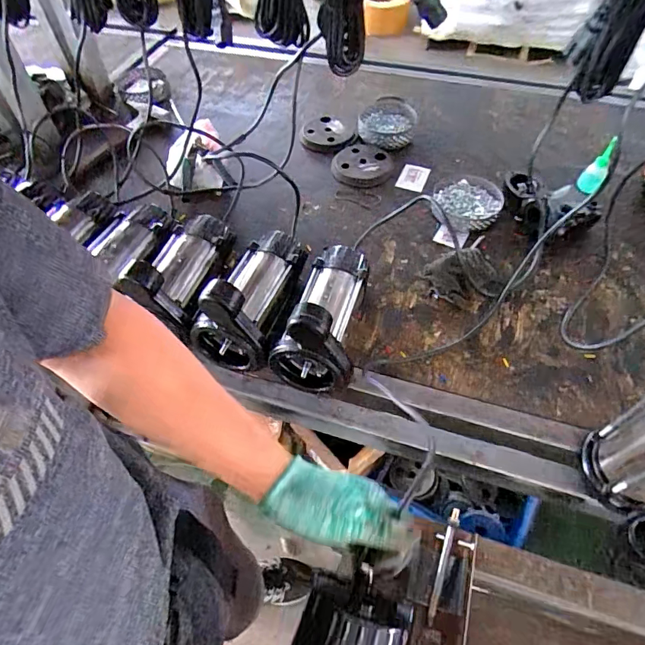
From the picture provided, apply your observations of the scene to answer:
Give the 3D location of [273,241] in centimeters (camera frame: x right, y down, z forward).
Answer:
(-8.1, -13.3, 75.5)

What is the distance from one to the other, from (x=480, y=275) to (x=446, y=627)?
53.3cm

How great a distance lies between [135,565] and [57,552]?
89 millimetres

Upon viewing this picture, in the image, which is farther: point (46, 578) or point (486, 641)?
point (486, 641)

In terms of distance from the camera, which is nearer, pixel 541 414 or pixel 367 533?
pixel 367 533

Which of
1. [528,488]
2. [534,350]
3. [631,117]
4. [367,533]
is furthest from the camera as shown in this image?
[631,117]

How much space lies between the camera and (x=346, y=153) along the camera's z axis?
1025 millimetres

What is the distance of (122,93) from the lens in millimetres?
1123

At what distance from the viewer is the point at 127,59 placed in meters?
1.207

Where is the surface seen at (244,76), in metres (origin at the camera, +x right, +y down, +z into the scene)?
(-0.198, -0.626, 1.169)

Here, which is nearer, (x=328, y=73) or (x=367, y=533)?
(x=367, y=533)

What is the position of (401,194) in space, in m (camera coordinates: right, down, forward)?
(0.168, -0.271, 0.971)

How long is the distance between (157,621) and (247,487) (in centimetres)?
12.2

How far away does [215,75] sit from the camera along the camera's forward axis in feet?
3.946

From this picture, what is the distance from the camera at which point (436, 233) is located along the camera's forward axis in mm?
887

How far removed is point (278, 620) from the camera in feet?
4.039

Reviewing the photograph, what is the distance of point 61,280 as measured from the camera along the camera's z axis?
1.144 feet

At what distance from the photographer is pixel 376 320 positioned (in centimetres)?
78.1

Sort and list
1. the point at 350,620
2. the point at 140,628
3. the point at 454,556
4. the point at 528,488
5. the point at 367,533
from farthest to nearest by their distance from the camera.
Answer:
the point at 528,488 → the point at 454,556 → the point at 367,533 → the point at 350,620 → the point at 140,628

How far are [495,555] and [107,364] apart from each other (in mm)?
501

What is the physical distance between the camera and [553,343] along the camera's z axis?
742 mm

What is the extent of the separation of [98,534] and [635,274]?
0.912 meters

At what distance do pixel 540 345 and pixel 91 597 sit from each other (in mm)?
687
